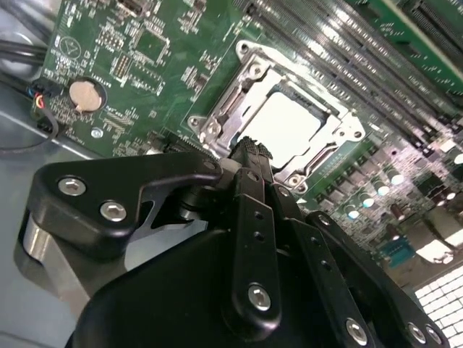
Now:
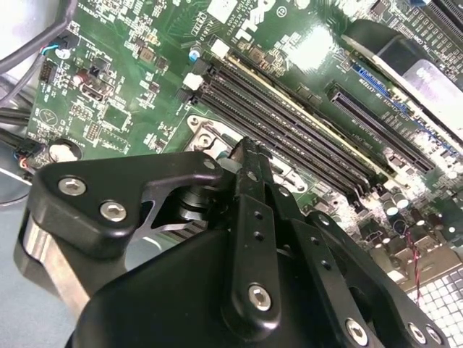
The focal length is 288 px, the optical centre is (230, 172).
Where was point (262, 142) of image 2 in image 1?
[320, 74]
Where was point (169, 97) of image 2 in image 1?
[217, 17]
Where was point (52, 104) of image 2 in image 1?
[76, 30]
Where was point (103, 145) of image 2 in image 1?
[133, 84]
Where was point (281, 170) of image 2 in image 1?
[338, 112]
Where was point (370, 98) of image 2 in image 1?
[449, 14]
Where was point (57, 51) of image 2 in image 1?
out of view
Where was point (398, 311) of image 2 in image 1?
on the gripper
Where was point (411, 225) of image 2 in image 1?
out of view
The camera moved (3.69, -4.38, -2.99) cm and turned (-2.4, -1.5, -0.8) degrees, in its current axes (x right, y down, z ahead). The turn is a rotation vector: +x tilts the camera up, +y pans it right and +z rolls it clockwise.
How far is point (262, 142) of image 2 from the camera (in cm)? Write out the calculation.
Match in image 1: (320, 74)
Lens distortion: small
With the camera's turn undone = (320, 74) rotated by (2.4, 1.5, 0.8) degrees = (331, 61)
Parallax in y = 61 − 142 = -81 px
Pixels from centre = 61 − 172 = -111 px
Depth = (focal length × move down − pixels from centre × move ahead) / parallax = (288 × (-4.38) − (-111) × (-2.99)) / (-81) = (-1261.44 − 331.89) / (-81) = -1593.33 / (-81) = 19.7 cm
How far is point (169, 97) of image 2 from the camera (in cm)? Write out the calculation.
Match in image 1: (217, 17)
Lens distortion: small
With the camera's turn undone = (217, 17) rotated by (2.4, 1.5, 0.8) degrees = (227, 1)
Parallax in y = 1 − 97 = -96 px
Pixels from centre = 1 − 172 = -171 px
Depth = (focal length × move down − pixels from centre × move ahead) / parallax = (288 × (-4.38) − (-171) × (-2.99)) / (-96) = (-1261.44 − 511.29) / (-96) = -1772.73 / (-96) = 18.5 cm
